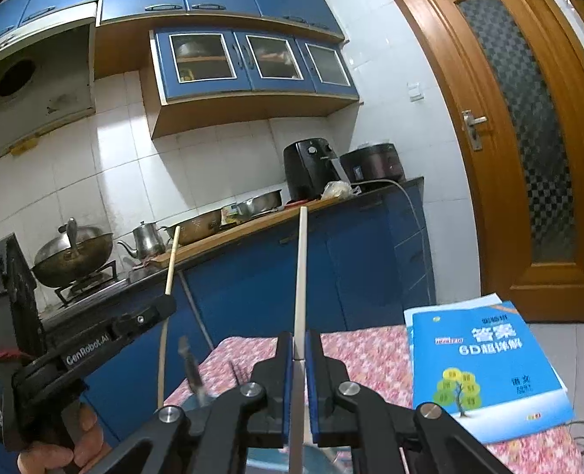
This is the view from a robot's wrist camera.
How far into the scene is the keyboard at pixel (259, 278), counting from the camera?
I can't answer that: there isn't a keyboard in the photo.

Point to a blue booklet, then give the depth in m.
(486, 367), 0.234 m

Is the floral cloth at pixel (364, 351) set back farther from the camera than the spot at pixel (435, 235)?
no

